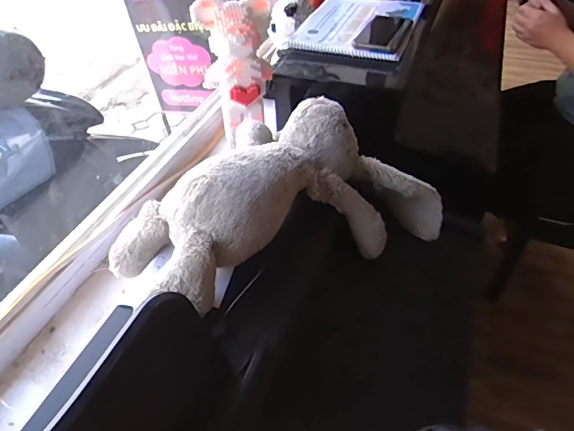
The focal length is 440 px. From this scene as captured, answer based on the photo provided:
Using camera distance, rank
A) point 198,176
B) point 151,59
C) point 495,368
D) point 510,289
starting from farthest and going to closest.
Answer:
point 151,59
point 510,289
point 495,368
point 198,176

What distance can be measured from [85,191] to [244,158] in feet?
3.671

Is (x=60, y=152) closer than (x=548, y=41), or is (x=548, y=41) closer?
(x=548, y=41)

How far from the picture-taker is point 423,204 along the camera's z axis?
646 mm

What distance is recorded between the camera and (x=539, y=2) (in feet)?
3.235

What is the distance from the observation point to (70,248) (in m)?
0.711

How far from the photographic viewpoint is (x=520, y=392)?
1264mm

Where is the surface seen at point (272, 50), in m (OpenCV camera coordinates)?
(-0.039, -0.428, 1.126)

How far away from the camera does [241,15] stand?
82.8cm

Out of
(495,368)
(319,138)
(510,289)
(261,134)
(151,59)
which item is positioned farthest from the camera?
(151,59)

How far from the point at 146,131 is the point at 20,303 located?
2.186 metres

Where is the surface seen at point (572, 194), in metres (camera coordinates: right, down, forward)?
(0.710, -0.052, 1.099)

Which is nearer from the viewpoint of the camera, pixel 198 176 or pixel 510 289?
pixel 198 176

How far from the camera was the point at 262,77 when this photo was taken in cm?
88.4

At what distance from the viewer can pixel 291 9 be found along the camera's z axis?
3.339ft

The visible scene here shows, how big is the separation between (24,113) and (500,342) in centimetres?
159.3

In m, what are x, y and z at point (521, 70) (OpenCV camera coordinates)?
(1.255, -0.777, 2.352)

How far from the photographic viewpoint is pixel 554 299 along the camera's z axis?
145.1 cm

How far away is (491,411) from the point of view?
1232 millimetres

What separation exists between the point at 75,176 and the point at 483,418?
1.420 meters

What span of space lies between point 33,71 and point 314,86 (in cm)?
86.0

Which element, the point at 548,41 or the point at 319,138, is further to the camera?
the point at 548,41

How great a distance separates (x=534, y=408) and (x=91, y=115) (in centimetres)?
158.4
